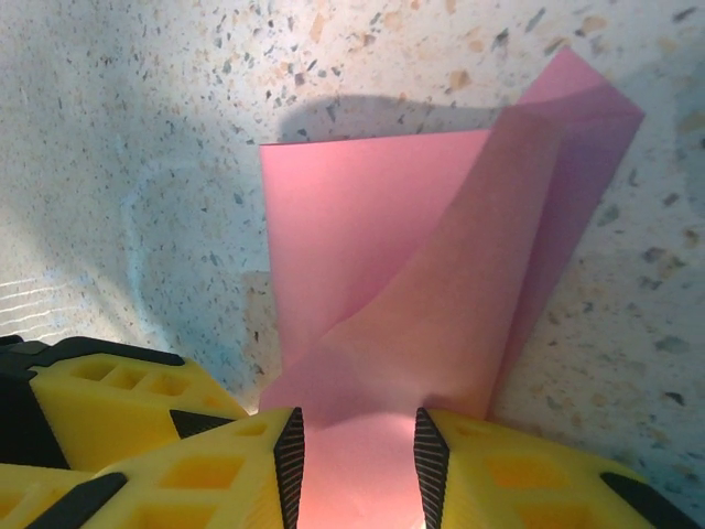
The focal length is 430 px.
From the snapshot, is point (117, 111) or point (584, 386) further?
point (117, 111)

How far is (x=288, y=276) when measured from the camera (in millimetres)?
113

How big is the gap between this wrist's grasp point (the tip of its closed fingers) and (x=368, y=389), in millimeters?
9

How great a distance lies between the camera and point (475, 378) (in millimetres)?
83

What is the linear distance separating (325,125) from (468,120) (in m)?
0.035

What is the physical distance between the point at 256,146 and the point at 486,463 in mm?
91

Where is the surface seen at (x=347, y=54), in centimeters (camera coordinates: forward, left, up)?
(8.8, 0.1, 4.4)

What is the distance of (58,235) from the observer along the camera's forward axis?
25.5 cm

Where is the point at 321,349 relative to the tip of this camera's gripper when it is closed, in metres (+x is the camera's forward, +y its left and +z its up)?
(0.014, 0.010, 0.015)

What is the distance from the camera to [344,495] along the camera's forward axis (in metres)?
0.116

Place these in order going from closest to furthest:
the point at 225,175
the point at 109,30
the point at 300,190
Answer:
the point at 300,190 < the point at 225,175 < the point at 109,30

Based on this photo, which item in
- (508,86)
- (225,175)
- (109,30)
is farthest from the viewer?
(109,30)

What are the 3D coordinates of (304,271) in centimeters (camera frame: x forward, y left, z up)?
(10.7, 1.2, -0.1)

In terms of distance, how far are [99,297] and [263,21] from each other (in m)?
0.186

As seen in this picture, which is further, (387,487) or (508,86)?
(387,487)

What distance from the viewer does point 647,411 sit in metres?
0.066

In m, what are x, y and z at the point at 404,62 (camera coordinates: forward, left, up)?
(0.080, -0.009, 0.039)

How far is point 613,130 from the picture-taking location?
0.061 meters

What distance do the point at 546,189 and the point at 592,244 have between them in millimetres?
11

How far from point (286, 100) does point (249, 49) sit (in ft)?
0.062

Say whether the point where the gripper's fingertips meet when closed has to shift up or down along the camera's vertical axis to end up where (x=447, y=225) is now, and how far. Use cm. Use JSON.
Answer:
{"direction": "up", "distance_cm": 4.3}

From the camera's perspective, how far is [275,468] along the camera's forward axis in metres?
0.069

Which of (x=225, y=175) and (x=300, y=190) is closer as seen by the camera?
(x=300, y=190)

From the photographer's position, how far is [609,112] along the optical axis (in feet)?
0.199

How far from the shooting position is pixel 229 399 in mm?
119

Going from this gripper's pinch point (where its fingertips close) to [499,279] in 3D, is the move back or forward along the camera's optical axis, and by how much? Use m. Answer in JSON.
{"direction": "back", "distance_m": 0.018}

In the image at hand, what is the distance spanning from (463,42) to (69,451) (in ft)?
0.455
